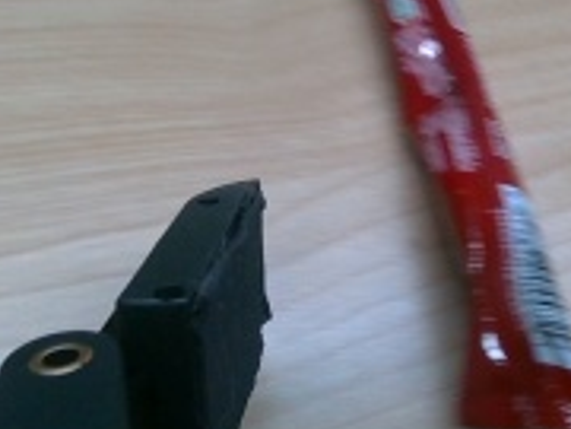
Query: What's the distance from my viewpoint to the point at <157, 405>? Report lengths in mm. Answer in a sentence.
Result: In camera coordinates, the point at <157, 405> has a depth of 73 mm.
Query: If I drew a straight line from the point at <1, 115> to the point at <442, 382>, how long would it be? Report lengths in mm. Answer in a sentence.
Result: The straight-line distance between the point at <1, 115> and the point at <442, 382> is 105 mm.
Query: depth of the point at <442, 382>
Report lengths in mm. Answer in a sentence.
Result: In this image, the depth of the point at <442, 382> is roughly 120 mm.
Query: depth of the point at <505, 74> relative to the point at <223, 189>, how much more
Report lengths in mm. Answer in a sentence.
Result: The offset in depth of the point at <505, 74> relative to the point at <223, 189> is 69 mm.
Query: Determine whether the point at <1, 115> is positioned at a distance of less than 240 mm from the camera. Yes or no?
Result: yes
